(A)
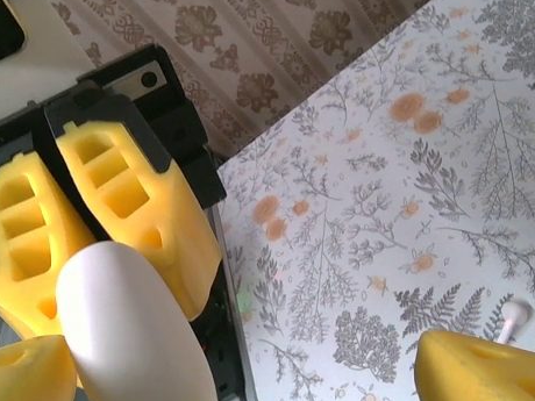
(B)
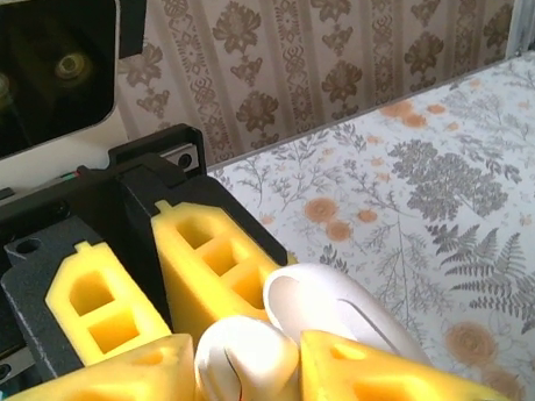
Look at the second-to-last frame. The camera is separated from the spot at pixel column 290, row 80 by 27.8 in.
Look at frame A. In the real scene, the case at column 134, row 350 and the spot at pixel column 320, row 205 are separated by 17.4 in, point to point.
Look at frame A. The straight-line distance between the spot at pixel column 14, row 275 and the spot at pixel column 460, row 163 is 16.0 in.
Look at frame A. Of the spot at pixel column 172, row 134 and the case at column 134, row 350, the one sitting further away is the spot at pixel column 172, row 134.
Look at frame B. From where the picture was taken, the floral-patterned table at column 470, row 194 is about 20.9 in away.
